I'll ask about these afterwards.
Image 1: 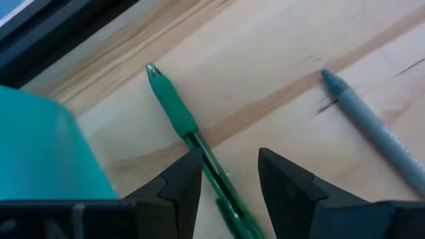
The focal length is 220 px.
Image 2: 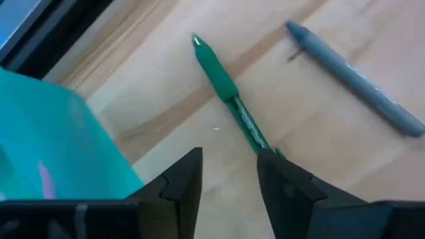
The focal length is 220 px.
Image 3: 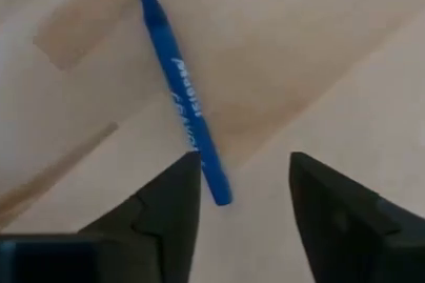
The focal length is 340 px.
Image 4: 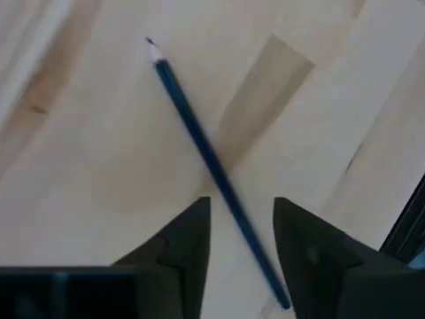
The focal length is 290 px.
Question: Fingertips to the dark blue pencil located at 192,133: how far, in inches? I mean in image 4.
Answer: approx 2.5 inches

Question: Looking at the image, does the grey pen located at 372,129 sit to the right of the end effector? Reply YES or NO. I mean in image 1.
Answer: YES

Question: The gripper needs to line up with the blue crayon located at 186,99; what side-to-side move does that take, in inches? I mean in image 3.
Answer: 0.9 inches to the left to line up with the blue crayon located at 186,99.

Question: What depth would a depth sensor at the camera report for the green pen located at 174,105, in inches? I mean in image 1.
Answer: Roughly 4.6 inches.

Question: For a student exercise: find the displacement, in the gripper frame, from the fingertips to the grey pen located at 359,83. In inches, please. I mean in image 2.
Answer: The move is 2.7 inches to the right, 1.4 inches up and 0.7 inches forward.

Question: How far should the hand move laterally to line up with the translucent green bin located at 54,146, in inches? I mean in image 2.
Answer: Just about 3.6 inches to the left.

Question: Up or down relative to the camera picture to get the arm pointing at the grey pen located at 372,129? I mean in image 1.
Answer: Should be up.

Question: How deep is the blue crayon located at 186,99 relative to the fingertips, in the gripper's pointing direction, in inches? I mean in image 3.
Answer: 1.1 inches ahead.

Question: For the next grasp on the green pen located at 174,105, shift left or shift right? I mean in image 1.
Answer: Going by the photo, left.

